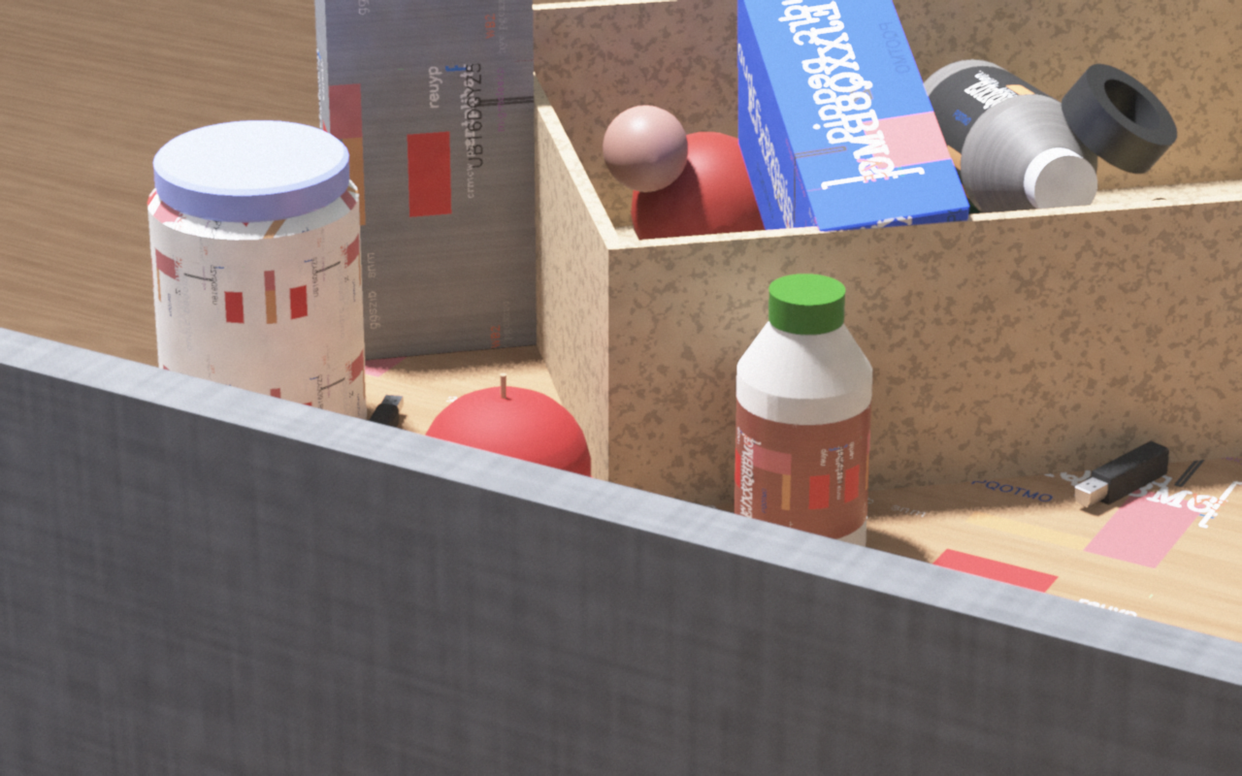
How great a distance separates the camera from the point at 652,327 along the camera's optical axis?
1.28 metres

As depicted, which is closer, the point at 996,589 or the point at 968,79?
the point at 996,589

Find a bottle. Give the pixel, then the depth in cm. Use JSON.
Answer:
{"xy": [804, 415], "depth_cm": 124.1}

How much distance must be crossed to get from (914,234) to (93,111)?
2.76 metres

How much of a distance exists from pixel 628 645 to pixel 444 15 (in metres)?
0.56

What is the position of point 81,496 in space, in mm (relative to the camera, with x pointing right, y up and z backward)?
(-164, -33, -964)

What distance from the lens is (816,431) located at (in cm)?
124.4

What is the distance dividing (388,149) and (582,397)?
0.493 ft

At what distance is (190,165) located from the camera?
1.32m

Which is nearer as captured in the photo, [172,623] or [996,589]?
[996,589]

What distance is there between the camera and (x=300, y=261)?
1.31 metres

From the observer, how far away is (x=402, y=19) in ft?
4.55

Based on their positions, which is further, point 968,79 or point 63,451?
point 968,79

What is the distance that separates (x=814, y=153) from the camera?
1.31m

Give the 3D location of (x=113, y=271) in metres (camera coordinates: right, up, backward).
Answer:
(-0.557, 0.128, -3.486)

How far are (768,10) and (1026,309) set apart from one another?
17.7 cm

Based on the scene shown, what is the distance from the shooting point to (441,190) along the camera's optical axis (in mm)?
1424

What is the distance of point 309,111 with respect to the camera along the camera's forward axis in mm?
3931

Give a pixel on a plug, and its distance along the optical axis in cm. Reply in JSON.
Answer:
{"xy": [1124, 474], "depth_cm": 132.6}
